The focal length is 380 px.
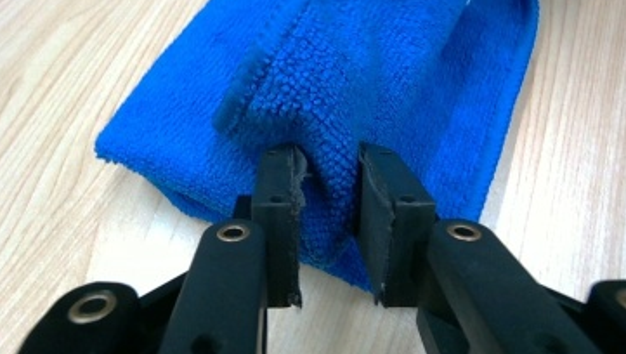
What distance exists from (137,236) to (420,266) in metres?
0.110

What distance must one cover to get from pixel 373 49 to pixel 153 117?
0.075m

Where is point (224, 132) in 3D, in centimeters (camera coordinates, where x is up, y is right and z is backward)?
(1.2, -2.4, -10.3)

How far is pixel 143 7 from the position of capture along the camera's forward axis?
20.7cm

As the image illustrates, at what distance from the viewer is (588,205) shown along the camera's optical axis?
130 mm

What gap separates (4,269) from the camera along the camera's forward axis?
14.3cm

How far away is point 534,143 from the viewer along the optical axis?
14.3cm

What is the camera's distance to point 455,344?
71 millimetres

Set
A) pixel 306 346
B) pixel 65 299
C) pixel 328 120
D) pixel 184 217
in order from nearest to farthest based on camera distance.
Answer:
pixel 65 299, pixel 328 120, pixel 306 346, pixel 184 217

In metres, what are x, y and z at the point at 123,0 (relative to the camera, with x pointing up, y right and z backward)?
(0.101, -0.108, -0.212)

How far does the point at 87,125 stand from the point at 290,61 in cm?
12.7

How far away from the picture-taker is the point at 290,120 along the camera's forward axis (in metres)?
0.096

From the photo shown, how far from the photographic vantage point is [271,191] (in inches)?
3.20

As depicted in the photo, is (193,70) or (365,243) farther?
(193,70)

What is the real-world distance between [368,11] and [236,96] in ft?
0.154

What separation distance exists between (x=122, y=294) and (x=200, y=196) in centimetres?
5.1

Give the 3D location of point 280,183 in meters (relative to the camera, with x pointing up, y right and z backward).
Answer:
(-0.001, -0.008, -0.085)

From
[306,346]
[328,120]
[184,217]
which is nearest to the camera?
[328,120]

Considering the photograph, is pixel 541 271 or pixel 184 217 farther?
pixel 184 217

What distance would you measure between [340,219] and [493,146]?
73mm

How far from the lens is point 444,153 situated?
0.134m

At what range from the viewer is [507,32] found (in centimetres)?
16.4
